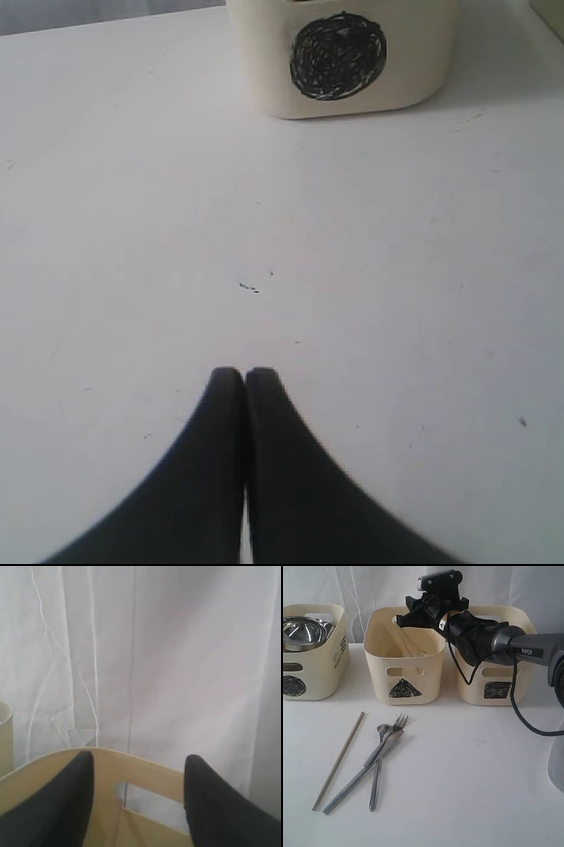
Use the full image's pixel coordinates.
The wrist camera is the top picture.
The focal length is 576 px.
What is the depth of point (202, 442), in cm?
8.6
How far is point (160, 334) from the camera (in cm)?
30.6
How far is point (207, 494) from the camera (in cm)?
7.3
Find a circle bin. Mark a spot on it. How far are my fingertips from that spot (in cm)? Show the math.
Where the fingertips would meet: pixel (242, 410), depth ≈ 12.0 cm
Circle bin: pixel (338, 60), depth ≈ 39.0 cm
Forward = object depth − fingertip depth = 39.0 − 12.0 = 27.0 cm
Right of the fingertips ≈ 6.7 cm
Down from the fingertips ≈ -16.3 cm
Straight-line distance = √(forward² + right² + down²) = √(27.0² + 6.7² + (-16.3)²) = 32.2 cm
